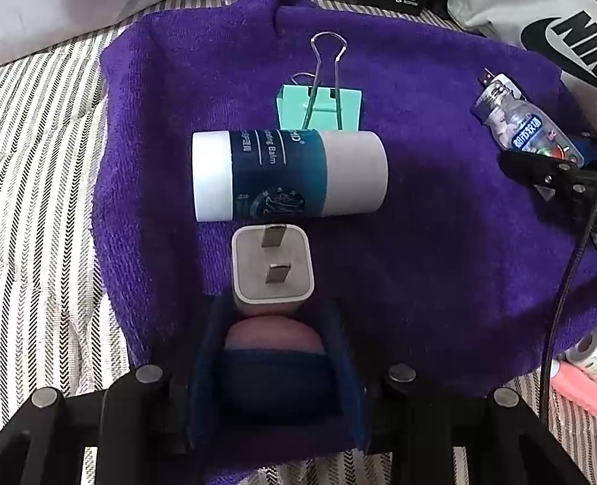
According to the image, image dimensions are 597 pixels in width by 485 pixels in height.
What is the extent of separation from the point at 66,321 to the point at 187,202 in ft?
0.24

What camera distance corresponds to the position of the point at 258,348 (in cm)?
10.1

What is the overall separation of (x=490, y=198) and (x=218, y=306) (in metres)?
0.17

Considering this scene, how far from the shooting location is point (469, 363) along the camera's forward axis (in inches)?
5.61

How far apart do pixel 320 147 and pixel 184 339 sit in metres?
0.08

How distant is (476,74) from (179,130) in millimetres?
226

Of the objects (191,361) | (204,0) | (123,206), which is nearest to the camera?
(191,361)

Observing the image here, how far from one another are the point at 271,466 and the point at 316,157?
0.12m

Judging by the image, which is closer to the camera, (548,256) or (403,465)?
(403,465)

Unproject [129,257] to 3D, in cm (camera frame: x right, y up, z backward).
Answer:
(-5.3, -0.5, -10.3)

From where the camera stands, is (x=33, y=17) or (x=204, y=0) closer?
(x=33, y=17)

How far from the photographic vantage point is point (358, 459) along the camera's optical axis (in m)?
0.12

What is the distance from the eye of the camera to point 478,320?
153 mm

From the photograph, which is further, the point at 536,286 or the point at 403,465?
the point at 536,286

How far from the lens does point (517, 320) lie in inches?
6.21

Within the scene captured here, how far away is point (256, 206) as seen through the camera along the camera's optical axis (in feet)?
0.42

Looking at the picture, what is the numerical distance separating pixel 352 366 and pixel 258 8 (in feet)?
0.59

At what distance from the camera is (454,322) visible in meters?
0.15

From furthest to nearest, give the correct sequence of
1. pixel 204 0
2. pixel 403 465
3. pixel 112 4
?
pixel 204 0 → pixel 112 4 → pixel 403 465

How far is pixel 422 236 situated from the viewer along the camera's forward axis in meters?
0.17

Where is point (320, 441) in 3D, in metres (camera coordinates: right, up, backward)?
(0.009, -0.071, -0.113)

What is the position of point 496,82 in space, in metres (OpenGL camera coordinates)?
(0.135, 0.104, -0.193)

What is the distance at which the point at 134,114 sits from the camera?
128 mm
